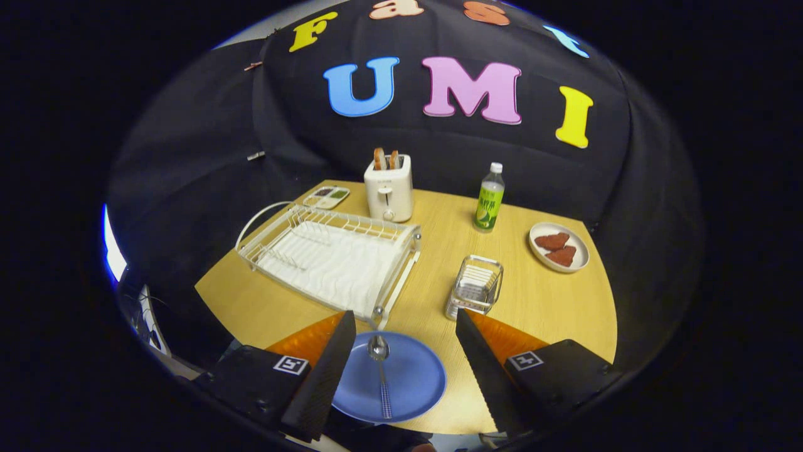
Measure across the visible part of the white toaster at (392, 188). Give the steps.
Actual size ≈ 11.9 cm
Opposite edges: (365, 190), (412, 187)
Size in pixels = √((412 - 365)² + (190 - 187)²) = 47 px
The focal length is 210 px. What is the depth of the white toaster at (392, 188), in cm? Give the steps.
Depth = focal length · actual size / size in pixels = 210 · 11.9 / 47 = 53.2 cm
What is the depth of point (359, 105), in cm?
62.0
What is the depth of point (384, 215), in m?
0.54
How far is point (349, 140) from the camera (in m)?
0.74
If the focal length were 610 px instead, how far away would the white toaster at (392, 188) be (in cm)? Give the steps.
Depth = focal length · actual size / size in pixels = 610 · 11.9 / 47 = 154.4 cm
